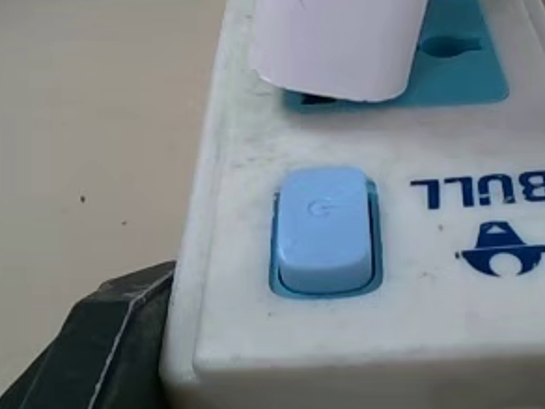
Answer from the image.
Between the small pale-blue switch @ (321, 230) and the blue sockets @ (461, 49), the one lying at greater depth is the blue sockets.
The scene depth at the long white plastic power strip @ (419, 277) is 0.081 m.
Looking through the camera, the spot at pixel (77, 219) is about 0.148 m away.
Ranking the spot at pixel (329, 400) and the spot at pixel (385, 124) by depth, the farther comes out as the spot at pixel (385, 124).
Of the spot at pixel (439, 81) and the spot at pixel (15, 253), the camera is farther from the spot at pixel (15, 253).
The range from the camera to the spot at pixel (21, 187) is 0.156 m.
